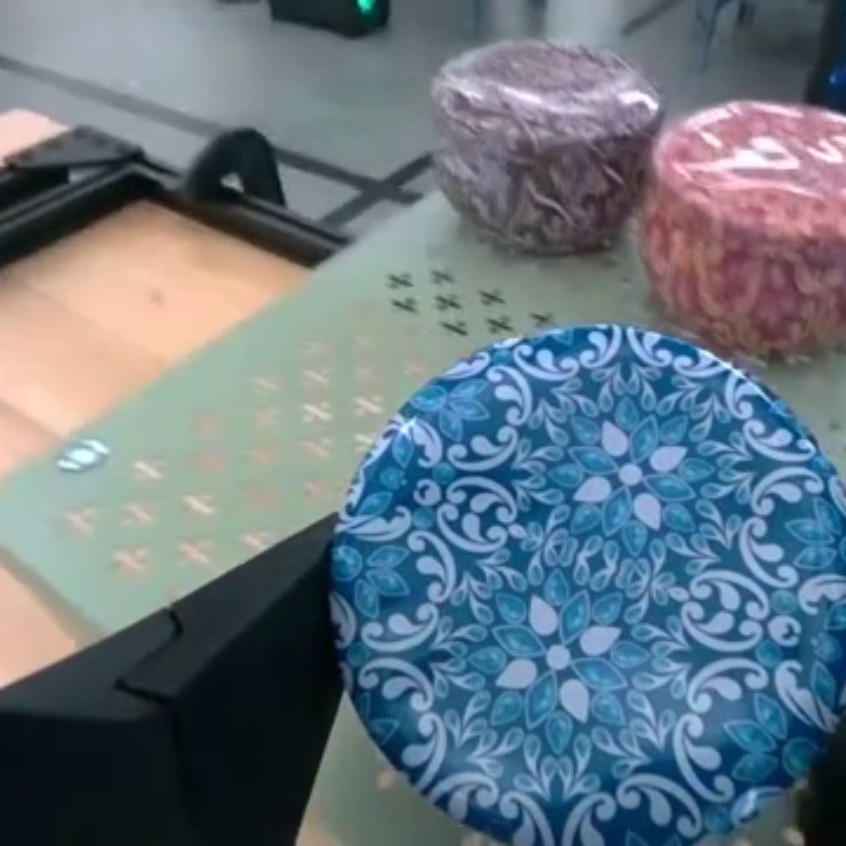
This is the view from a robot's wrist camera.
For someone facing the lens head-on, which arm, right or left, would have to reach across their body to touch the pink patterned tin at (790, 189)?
right
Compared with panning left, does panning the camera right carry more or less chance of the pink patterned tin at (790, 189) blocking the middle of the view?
more
